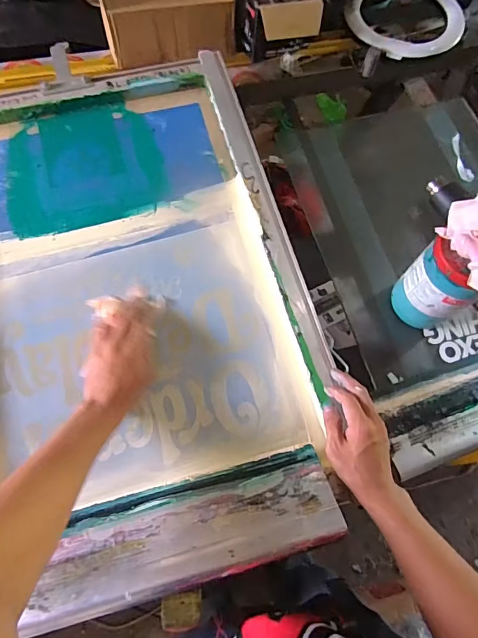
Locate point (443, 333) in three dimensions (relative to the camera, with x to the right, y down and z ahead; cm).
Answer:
(32.0, 2.1, 63.9)

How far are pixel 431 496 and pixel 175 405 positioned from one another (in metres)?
1.229

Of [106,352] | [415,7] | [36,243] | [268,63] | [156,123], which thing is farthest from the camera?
[415,7]

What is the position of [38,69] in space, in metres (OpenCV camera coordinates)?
(-0.367, -0.457, 0.748)

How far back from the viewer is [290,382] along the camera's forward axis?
584mm

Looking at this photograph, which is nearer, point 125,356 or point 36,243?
point 125,356

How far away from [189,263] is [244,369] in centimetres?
18.0

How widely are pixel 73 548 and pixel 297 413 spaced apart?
0.314m

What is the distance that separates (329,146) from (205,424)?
1.809 feet

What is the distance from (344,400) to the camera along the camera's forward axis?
0.522 m

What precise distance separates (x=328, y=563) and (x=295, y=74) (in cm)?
139.1

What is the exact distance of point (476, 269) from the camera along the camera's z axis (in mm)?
464

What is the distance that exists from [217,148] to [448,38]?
56.2 cm

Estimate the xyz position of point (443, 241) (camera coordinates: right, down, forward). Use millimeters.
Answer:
(253, -97, 501)

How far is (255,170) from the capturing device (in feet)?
2.153

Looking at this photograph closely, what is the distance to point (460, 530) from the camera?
4.546ft

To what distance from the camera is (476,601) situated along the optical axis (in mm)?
394

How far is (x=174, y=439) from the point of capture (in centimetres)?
56.0

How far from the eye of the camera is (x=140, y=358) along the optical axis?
1.798 ft

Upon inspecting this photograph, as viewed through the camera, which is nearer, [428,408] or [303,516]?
[303,516]

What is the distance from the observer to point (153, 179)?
68.1cm

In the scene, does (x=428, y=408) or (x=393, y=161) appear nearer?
(x=428, y=408)

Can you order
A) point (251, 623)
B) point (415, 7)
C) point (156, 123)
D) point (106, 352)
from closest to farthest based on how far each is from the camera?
point (251, 623)
point (106, 352)
point (156, 123)
point (415, 7)
